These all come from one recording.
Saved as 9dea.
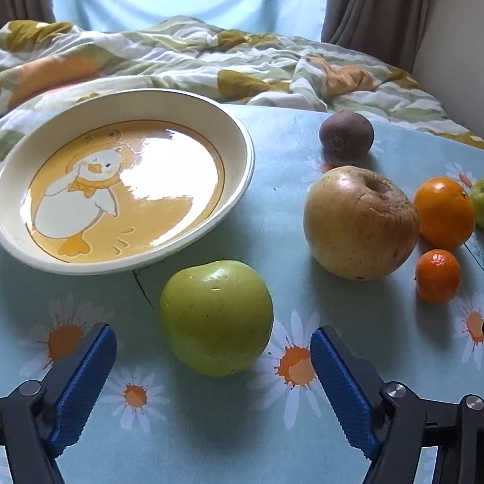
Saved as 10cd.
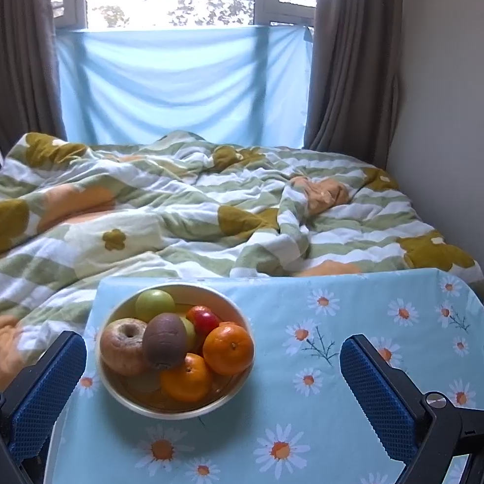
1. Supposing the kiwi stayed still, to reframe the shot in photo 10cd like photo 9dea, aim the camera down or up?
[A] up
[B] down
[B] down
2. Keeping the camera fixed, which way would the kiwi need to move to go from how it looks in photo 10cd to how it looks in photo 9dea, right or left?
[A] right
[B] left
[A] right
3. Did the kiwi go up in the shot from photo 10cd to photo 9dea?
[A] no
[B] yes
[B] yes
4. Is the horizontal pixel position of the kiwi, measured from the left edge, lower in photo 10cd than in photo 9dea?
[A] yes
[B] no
[A] yes
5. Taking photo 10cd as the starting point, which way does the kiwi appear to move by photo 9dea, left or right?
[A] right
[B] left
[A] right
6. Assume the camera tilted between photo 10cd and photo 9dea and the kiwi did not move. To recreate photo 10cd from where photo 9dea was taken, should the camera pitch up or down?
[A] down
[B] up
[B] up
